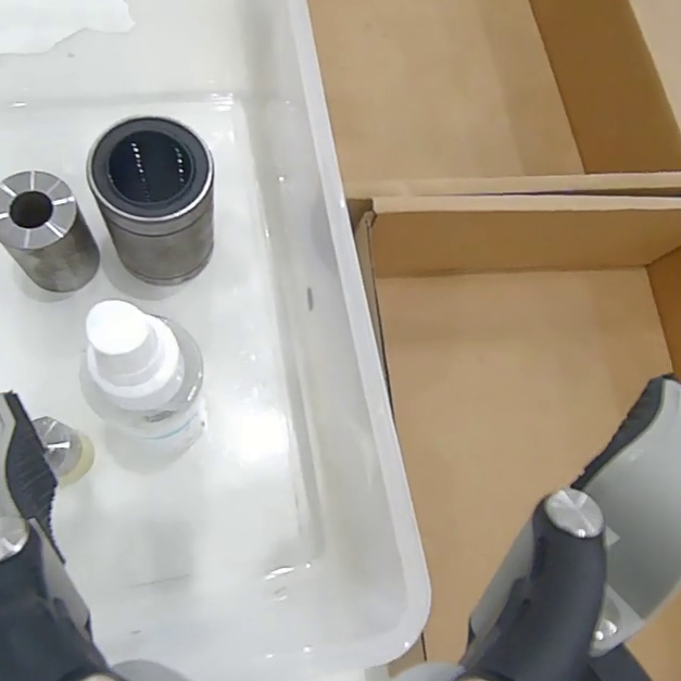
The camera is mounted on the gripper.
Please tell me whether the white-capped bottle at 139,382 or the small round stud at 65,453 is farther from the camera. The small round stud.
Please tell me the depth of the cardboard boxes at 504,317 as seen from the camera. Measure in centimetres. 30 centimetres.
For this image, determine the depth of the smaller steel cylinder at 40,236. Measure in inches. 9 inches.
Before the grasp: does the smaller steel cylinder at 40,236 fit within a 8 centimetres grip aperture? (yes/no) Yes.
